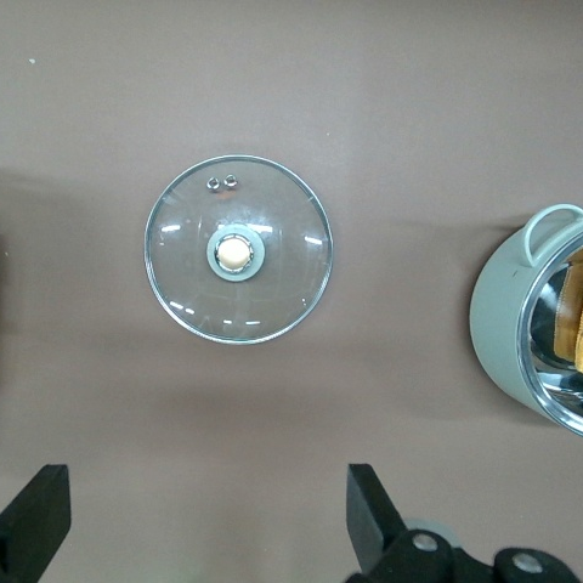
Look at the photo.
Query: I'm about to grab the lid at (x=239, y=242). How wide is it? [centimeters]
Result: Approximately 24.0 cm.
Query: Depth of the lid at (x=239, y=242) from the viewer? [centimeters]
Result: Approximately 56.2 cm.
